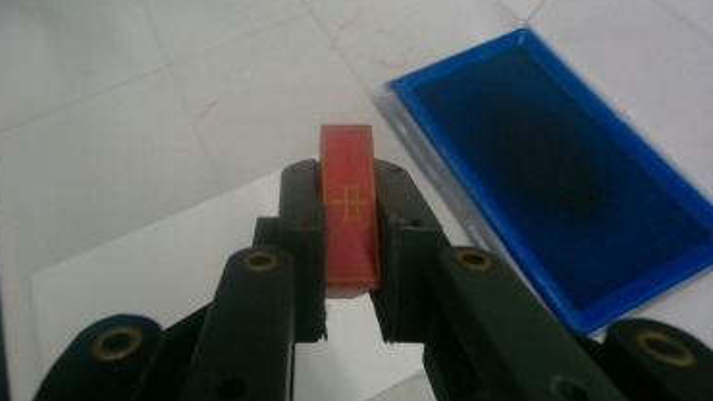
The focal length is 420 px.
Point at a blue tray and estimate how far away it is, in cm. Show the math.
Pixel: (600, 220)
Edge pixels: (480, 47), (656, 293)
Size in the image = √((656 - 480)² + (293 - 47)²) = 302 px
Real size ≈ 13.0 cm
Distance from the camera = focal length · real size / size in the image = 420 · 13.0 / 302 = 18.1 cm
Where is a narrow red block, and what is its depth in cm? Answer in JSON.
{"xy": [347, 174], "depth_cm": 9.1}
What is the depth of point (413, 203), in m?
0.084
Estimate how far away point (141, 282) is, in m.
0.185
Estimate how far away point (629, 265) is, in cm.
16.1
